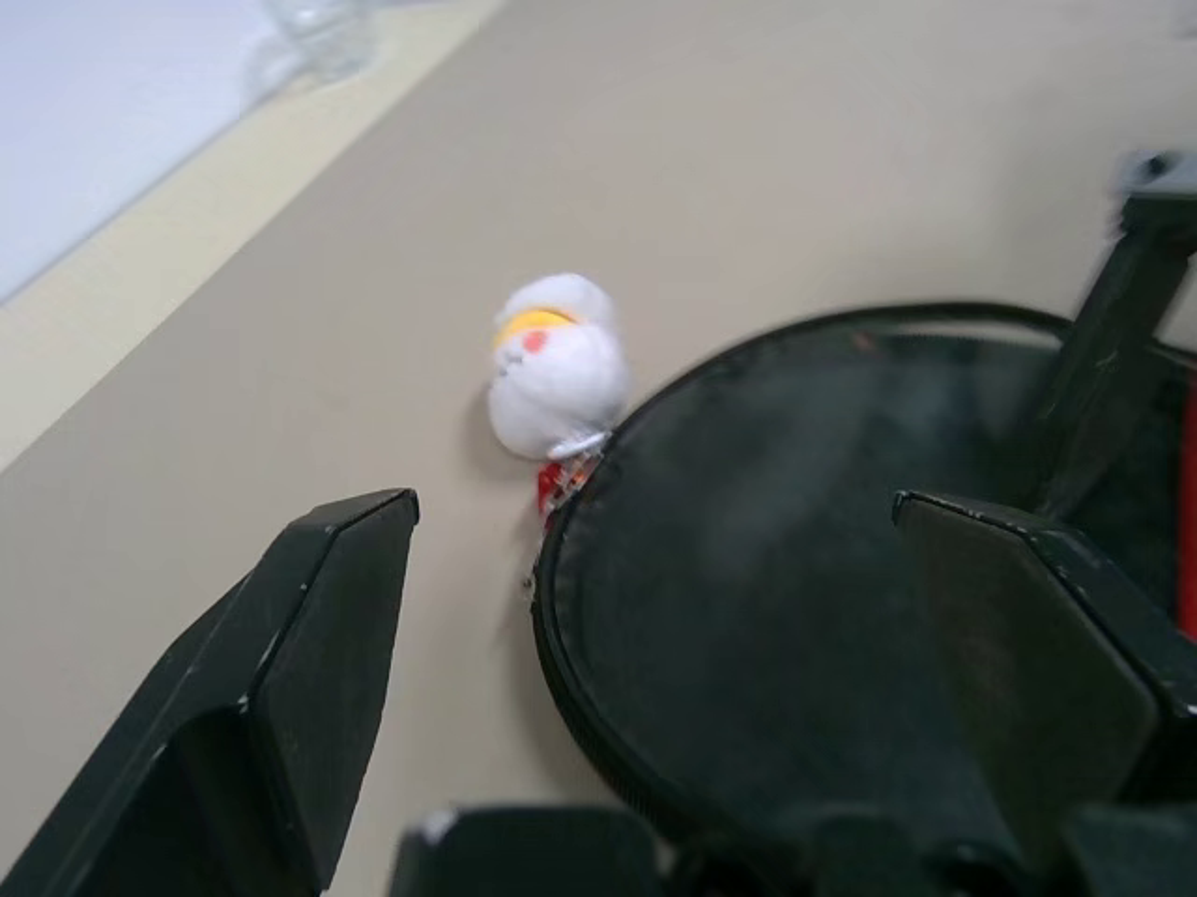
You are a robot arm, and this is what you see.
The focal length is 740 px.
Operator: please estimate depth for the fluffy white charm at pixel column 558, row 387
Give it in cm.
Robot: 23.0
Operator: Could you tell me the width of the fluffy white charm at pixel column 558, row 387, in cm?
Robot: 4.1
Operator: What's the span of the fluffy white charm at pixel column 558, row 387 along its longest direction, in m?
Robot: 0.064
